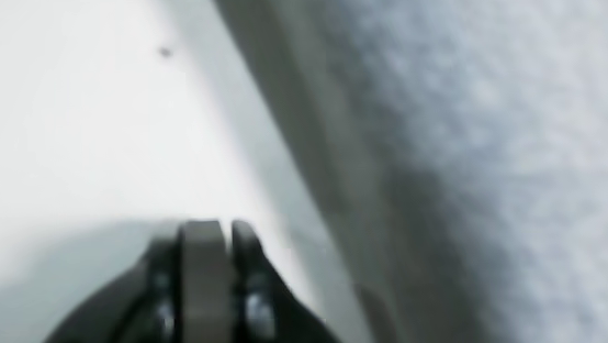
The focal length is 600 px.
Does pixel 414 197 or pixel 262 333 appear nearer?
pixel 262 333

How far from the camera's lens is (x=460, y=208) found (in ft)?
0.375

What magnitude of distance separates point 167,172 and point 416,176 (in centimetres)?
4.5

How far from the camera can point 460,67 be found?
0.114 meters

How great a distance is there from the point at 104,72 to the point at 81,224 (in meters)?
0.028

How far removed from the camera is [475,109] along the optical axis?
11.4 cm

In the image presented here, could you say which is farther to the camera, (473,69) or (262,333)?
(473,69)

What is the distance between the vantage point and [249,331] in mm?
86

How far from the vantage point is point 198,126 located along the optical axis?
111 mm

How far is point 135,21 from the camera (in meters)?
0.108

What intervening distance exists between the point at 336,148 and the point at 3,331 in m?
0.071

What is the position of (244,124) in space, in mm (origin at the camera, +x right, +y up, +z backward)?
(-11, 8, -111)

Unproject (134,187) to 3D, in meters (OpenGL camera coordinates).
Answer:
(-0.031, -0.003, -0.107)

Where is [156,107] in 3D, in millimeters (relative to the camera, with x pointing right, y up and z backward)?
(-27, 12, -108)

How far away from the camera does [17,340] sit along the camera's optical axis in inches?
4.06

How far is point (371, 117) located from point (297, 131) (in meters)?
0.013

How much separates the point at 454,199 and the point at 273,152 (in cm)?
3.4

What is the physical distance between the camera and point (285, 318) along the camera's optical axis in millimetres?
86

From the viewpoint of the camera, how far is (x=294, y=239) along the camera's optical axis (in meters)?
0.114

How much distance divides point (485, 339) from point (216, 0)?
79 mm
